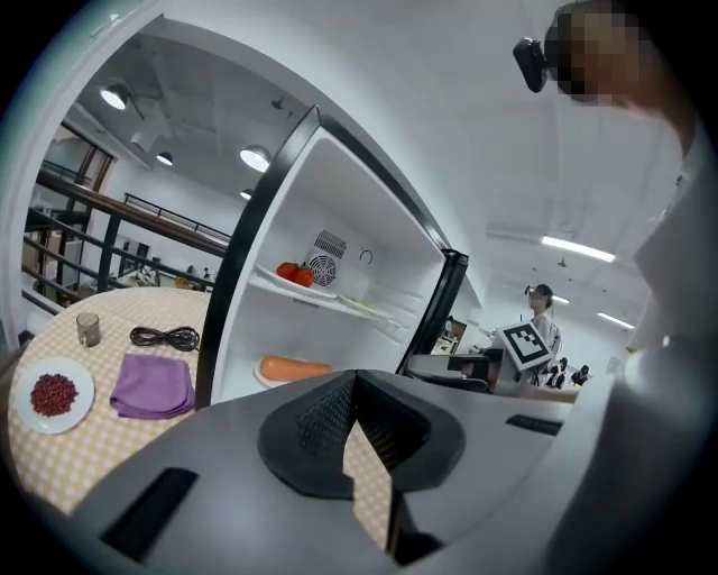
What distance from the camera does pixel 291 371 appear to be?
0.307 m

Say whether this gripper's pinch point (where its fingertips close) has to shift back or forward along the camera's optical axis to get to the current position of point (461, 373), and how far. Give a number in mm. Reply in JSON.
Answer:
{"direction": "forward", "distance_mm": 60}

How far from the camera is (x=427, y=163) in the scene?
1429 millimetres

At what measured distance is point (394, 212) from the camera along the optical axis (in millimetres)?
262

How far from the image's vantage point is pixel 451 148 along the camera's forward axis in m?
1.535

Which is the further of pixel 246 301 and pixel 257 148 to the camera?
pixel 257 148

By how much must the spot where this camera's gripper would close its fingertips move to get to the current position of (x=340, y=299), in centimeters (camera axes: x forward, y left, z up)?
(18.4, 3.7, 3.3)

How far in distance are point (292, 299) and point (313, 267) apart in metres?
0.091

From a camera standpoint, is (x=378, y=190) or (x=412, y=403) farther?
(x=378, y=190)

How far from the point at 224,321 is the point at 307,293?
110mm

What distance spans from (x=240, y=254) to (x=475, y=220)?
3.362m

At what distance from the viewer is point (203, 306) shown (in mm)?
501

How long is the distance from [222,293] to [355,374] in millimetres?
141

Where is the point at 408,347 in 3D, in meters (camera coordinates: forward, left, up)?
(0.381, -0.123, -0.143)

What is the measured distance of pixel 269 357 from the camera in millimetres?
299

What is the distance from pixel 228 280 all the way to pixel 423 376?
0.243 metres

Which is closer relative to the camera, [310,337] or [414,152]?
[310,337]

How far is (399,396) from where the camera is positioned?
0.231 feet

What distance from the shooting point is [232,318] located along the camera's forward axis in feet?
0.481

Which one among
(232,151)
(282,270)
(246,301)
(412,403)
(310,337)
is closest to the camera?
(412,403)

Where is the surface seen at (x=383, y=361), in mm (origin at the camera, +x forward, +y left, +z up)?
(411, -66, -189)

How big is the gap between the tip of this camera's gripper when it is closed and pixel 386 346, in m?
0.327

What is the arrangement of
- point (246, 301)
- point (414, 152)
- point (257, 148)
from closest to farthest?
point (246, 301) → point (414, 152) → point (257, 148)

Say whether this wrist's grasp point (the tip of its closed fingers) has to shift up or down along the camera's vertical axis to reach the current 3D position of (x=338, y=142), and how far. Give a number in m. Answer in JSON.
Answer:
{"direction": "up", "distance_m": 0.218}

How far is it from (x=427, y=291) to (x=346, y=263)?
0.217 metres

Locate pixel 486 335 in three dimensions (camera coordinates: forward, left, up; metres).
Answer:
(4.621, -4.192, -1.552)

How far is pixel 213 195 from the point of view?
256.1 centimetres
